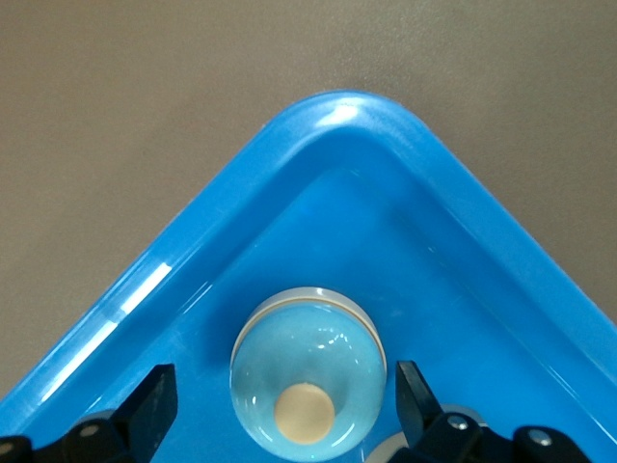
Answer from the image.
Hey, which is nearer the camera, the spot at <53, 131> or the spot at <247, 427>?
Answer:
The spot at <247, 427>.
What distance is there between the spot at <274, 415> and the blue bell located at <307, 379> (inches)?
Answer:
0.6 inches.
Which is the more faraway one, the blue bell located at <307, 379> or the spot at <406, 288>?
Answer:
The spot at <406, 288>.
